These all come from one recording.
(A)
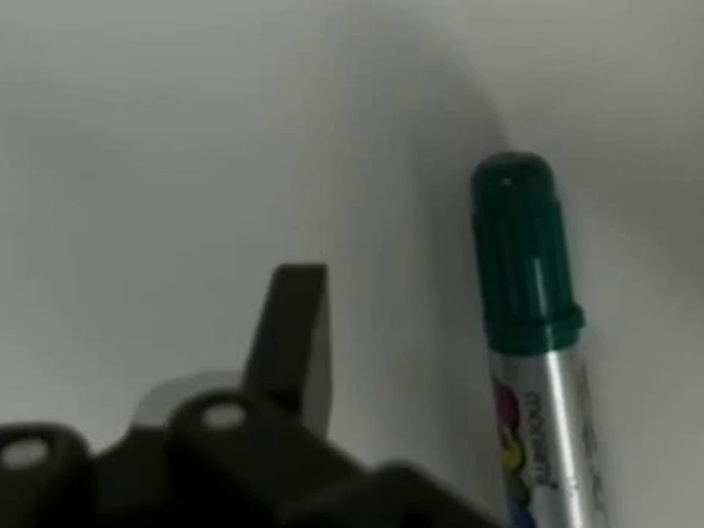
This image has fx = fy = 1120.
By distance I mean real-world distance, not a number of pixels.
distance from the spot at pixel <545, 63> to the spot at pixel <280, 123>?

0.049 metres.

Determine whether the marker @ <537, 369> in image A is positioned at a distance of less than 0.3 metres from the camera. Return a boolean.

True

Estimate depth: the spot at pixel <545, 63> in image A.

0.195 metres.

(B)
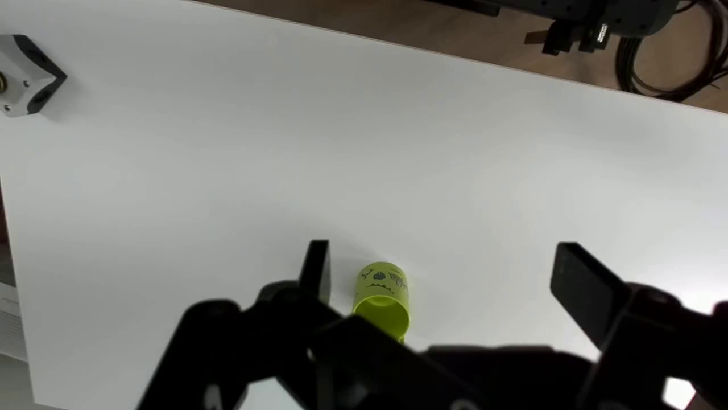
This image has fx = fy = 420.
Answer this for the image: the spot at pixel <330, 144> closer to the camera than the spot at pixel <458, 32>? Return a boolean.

True

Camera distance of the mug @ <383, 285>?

0.606 metres.

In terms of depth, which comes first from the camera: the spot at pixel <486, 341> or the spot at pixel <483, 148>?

The spot at pixel <483, 148>.

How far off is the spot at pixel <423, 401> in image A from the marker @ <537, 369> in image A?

0.028 metres.

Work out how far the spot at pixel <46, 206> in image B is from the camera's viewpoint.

0.674 metres.

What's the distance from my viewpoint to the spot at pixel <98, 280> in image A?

0.216 metres.

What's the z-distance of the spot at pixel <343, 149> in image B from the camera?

0.606 metres.

